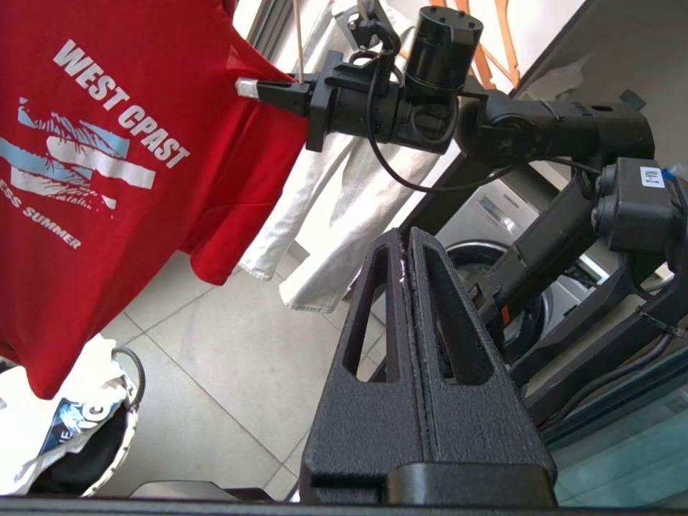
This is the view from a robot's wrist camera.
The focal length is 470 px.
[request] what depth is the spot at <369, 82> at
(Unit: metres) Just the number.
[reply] 0.459
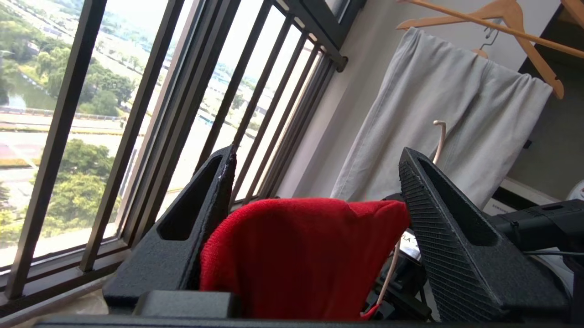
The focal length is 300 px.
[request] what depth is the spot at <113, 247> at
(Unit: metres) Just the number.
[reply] 0.741
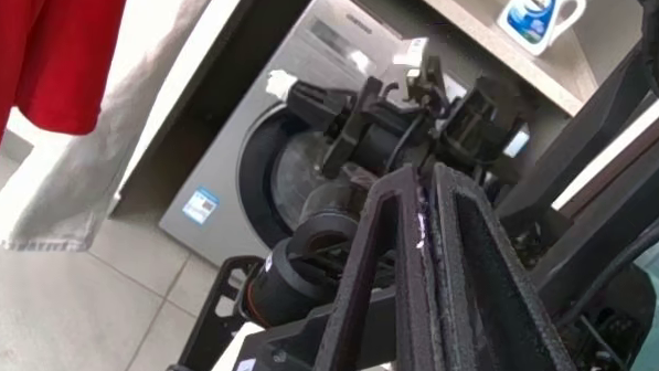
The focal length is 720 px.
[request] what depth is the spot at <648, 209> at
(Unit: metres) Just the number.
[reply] 0.231
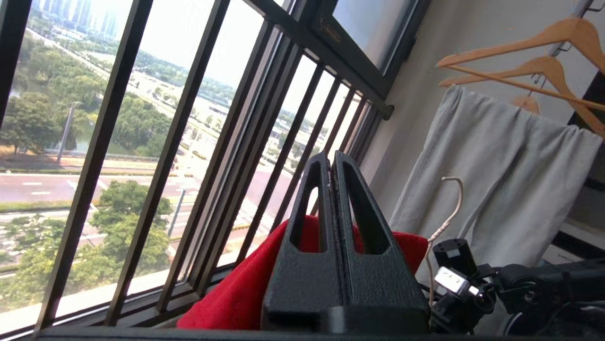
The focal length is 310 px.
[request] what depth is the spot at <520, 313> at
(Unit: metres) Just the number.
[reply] 0.436
